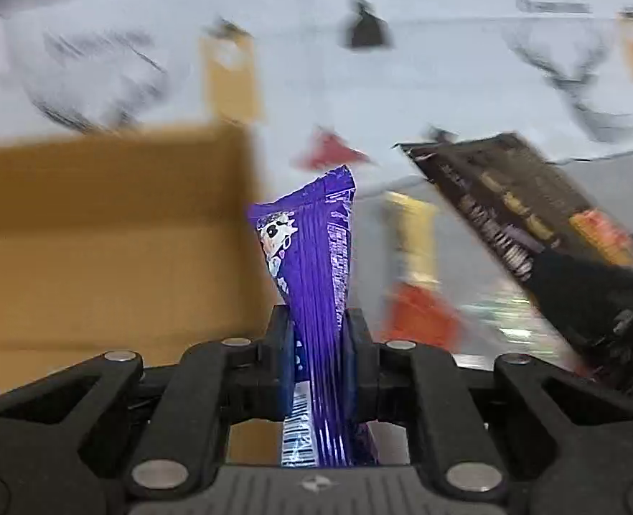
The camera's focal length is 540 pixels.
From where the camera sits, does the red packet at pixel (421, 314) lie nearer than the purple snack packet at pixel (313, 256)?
No.
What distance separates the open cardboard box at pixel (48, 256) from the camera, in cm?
Approximately 44.8 centimeters.
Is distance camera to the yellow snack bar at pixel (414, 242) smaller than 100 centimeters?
Yes.
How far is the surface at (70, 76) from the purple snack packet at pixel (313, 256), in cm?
Approximately 52.3 centimeters.
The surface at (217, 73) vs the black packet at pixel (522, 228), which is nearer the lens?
The black packet at pixel (522, 228).
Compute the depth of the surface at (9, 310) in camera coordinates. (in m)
Approximately 0.401 meters.
